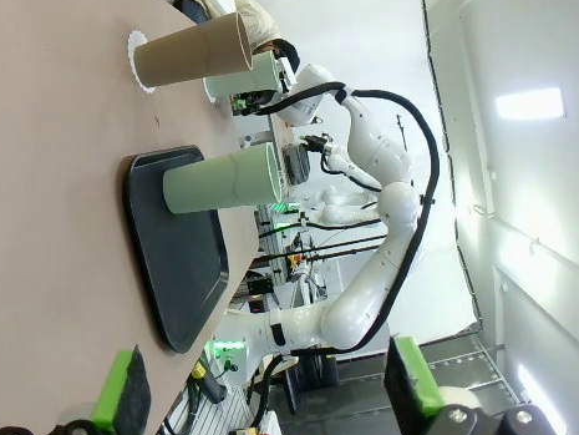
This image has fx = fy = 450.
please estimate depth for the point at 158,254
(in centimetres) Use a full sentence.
The point at 158,254 sits 57.1 cm from the camera.
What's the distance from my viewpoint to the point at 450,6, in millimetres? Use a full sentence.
Looking through the camera, the point at 450,6 is about 3974 mm away.
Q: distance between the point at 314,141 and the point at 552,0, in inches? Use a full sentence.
Going straight from the point at 314,141 to the point at 552,0 covers 72.0 in.
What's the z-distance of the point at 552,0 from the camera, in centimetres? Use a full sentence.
The camera sees the point at 552,0 at a depth of 229.0 cm.
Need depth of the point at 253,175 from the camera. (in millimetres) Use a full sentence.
From the lens, the point at 253,175 is about 593 mm away.
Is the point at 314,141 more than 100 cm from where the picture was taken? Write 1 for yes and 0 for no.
1
